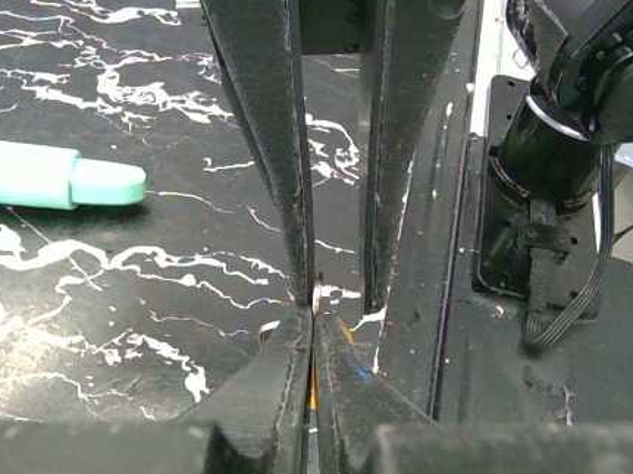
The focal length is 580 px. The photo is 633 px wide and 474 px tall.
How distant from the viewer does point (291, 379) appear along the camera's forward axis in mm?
96

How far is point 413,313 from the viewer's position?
0.303 m

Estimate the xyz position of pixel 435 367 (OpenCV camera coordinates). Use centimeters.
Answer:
(6.0, 6.5, 28.6)

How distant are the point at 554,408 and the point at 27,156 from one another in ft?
0.961

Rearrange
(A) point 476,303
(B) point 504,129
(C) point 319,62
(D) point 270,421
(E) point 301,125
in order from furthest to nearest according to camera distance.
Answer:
1. (C) point 319,62
2. (B) point 504,129
3. (A) point 476,303
4. (E) point 301,125
5. (D) point 270,421

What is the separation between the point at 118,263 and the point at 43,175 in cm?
5.8

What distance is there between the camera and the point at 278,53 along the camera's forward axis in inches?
4.47

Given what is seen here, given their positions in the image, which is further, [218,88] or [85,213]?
[218,88]

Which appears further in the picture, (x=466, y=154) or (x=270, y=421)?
(x=466, y=154)

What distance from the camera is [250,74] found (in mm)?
116

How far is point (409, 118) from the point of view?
123mm

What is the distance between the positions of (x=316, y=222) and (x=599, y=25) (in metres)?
0.169

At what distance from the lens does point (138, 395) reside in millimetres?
255

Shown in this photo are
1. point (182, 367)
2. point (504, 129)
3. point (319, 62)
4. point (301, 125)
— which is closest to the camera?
point (301, 125)

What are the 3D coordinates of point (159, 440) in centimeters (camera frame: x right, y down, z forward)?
(-0.9, 1.2, 3.3)

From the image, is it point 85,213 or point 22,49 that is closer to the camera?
point 85,213

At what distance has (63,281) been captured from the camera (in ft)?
0.942

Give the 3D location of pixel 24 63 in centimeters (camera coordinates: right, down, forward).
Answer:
(-19.6, -11.6, 38.6)

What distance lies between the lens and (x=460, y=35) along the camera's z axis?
0.479m

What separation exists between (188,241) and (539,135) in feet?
0.669

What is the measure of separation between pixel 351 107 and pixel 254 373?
1.056ft

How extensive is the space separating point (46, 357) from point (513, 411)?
22.1cm

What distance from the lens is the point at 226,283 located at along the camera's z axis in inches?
11.69
